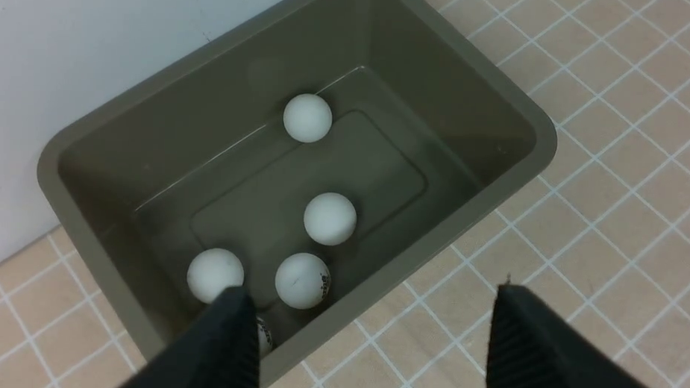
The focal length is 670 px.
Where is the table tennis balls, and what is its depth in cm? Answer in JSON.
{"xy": [330, 217], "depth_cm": 49.0}
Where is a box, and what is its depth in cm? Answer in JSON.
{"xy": [512, 176], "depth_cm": 44.7}
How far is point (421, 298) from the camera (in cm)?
50.2
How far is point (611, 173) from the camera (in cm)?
55.0
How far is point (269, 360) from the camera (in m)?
0.393
